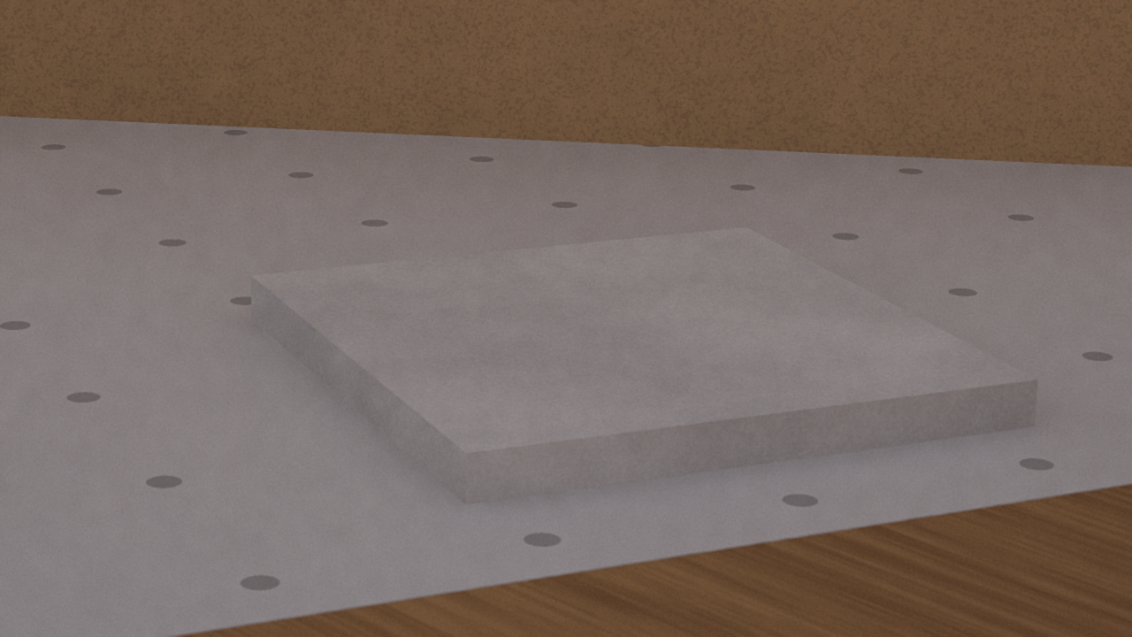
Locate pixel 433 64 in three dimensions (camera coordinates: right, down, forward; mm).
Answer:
(-29, -56, 609)

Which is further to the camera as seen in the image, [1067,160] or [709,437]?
[1067,160]

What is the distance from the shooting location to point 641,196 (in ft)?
1.858

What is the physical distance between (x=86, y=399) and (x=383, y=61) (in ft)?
0.628

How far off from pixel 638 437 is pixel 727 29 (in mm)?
214

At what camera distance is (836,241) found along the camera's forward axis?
1.760 ft

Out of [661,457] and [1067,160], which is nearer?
[661,457]

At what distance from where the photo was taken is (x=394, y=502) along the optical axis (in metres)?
0.395

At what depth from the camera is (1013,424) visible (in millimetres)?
432

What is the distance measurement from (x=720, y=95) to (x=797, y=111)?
0.68 inches

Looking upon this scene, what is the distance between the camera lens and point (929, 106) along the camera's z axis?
60.2 centimetres

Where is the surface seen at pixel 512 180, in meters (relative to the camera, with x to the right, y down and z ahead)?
(-0.011, -0.029, 0.576)

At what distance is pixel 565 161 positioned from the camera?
594mm

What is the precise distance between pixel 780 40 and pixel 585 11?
4.3 centimetres

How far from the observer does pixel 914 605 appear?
0.364m

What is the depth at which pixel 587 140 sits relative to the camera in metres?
0.611

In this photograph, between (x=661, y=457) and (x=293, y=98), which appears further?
(x=293, y=98)

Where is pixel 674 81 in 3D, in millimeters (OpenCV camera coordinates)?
(24, -52, 606)

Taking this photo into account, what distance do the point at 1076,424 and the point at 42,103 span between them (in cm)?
27.8

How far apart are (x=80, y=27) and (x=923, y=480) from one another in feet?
0.902

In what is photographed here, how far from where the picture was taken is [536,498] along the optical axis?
1.306 ft
